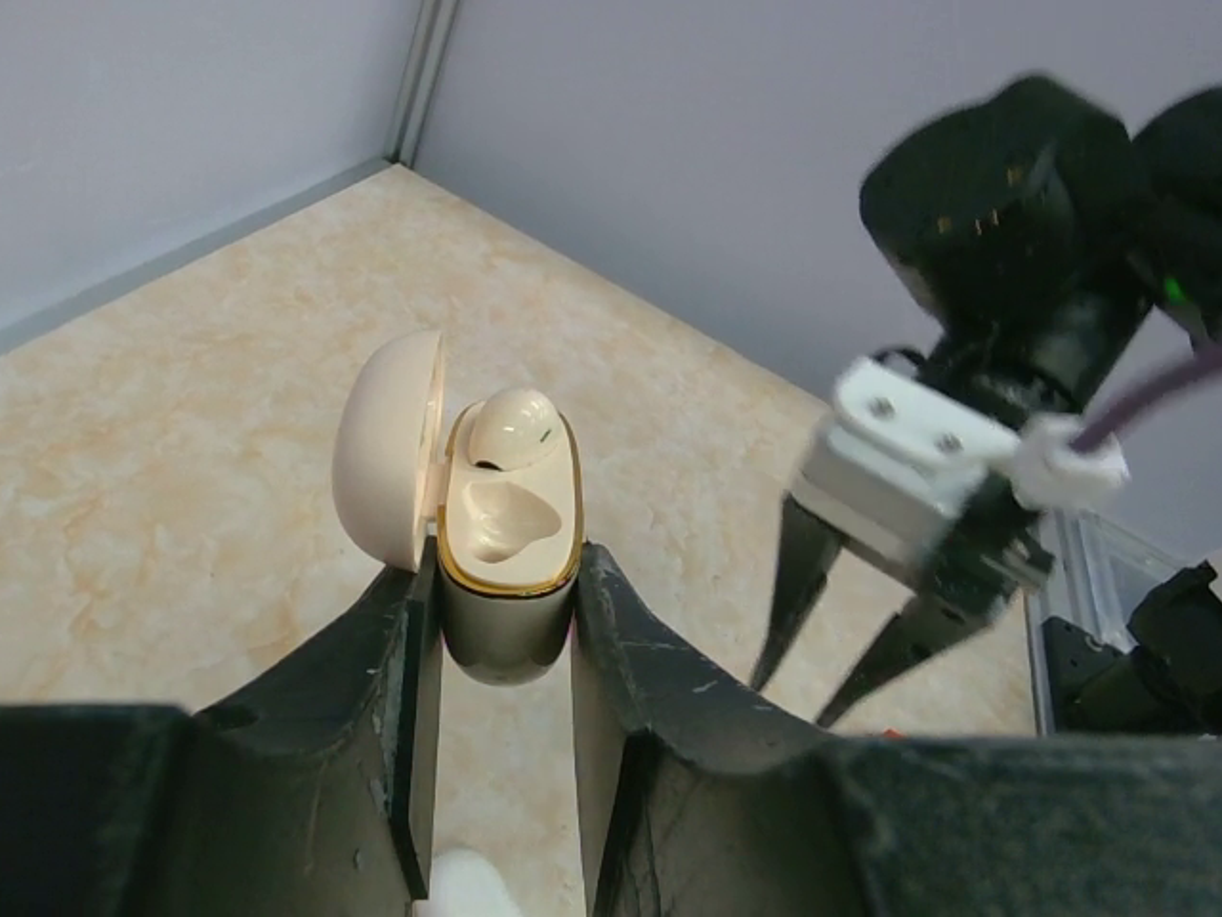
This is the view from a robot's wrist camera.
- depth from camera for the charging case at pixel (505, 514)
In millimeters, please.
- around 132 millimeters
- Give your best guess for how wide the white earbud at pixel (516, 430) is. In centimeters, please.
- around 1.6 centimeters
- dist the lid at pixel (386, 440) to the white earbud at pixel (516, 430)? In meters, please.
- around 0.027 meters
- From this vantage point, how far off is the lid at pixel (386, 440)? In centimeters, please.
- around 12.0 centimeters
